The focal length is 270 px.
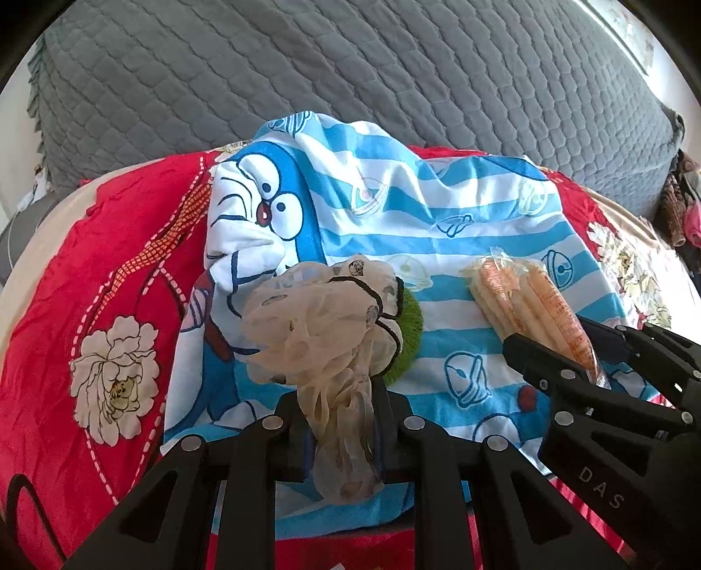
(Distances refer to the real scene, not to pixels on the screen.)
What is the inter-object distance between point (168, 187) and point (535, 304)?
0.343 metres

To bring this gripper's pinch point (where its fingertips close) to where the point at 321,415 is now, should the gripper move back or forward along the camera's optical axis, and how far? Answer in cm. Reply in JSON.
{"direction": "back", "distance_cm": 4.7}

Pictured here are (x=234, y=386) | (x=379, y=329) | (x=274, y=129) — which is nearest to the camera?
(x=379, y=329)

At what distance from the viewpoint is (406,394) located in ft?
0.474

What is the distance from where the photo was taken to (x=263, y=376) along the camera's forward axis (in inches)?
3.39

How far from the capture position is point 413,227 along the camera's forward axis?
0.213 meters

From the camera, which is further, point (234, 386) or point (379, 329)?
point (234, 386)

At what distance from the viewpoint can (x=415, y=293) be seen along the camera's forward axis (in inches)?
7.31

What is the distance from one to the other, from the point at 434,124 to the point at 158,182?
0.428m

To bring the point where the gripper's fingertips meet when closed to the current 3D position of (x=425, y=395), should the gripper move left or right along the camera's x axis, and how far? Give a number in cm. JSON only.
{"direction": "right", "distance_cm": 4.5}

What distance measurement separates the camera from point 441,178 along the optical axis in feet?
0.627

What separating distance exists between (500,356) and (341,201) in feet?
0.505

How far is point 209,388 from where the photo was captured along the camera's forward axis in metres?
0.111

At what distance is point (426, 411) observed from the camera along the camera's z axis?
0.455ft

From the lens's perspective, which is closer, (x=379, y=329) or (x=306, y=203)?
(x=379, y=329)

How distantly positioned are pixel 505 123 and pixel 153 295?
597mm

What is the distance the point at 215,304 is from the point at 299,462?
8.2 cm

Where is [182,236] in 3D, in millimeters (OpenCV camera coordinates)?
(-139, -54, 196)

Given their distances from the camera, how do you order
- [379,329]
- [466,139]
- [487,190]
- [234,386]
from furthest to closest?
[466,139]
[487,190]
[234,386]
[379,329]

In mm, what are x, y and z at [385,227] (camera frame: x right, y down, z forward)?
(32, -59, 213)

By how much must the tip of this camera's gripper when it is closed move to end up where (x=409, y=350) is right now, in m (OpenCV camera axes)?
(0.035, -0.007, 0.015)

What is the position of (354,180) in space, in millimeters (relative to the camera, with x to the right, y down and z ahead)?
(6, -85, 180)

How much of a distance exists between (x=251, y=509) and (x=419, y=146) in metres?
0.501

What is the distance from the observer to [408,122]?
0.371 meters

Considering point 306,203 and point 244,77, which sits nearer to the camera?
point 306,203

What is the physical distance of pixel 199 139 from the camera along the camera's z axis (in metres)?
0.336

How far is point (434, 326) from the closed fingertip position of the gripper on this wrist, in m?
0.073
